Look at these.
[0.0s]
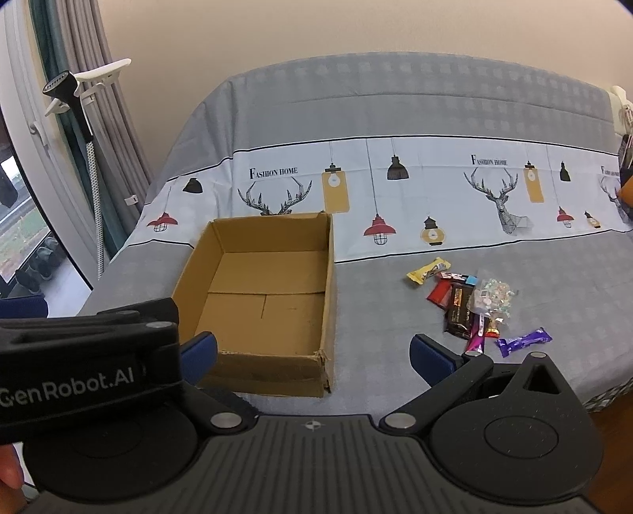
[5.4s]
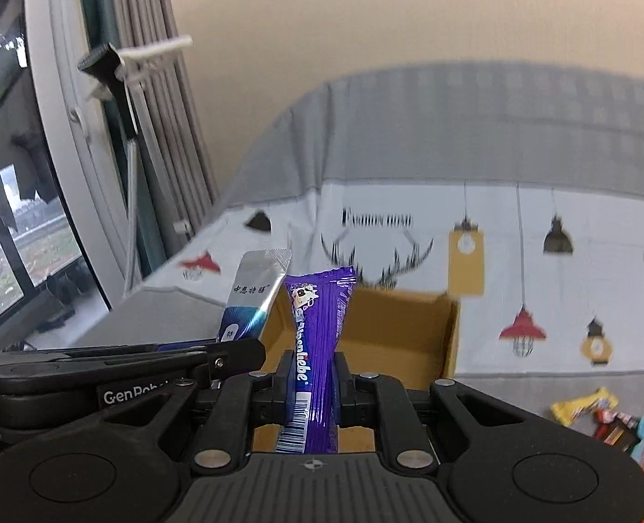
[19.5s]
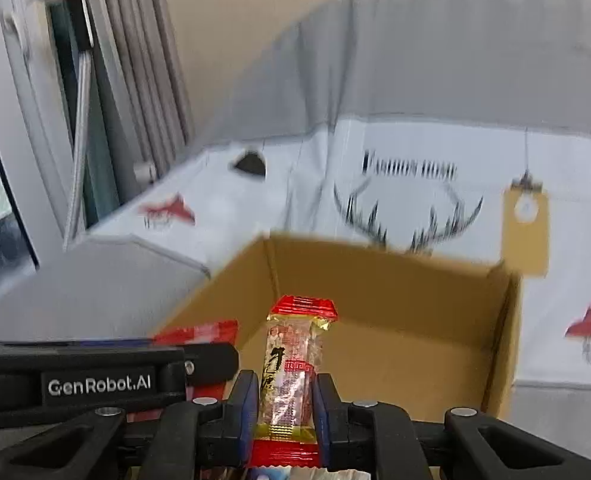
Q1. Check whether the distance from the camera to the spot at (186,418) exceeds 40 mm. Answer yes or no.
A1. yes

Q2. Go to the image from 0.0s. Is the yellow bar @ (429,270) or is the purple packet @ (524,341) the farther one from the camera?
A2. the yellow bar

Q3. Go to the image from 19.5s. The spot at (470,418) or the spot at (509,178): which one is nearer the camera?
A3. the spot at (470,418)

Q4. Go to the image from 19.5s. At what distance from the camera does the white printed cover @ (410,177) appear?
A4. 550 mm

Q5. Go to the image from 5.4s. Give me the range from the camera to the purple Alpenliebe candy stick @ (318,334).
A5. 135 mm

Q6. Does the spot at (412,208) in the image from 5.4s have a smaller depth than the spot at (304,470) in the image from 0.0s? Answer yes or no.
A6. no

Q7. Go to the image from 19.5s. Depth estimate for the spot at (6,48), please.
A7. 824 mm

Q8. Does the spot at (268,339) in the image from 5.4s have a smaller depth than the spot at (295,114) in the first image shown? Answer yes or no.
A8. yes

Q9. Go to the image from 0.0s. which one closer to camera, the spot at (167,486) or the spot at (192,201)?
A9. the spot at (167,486)

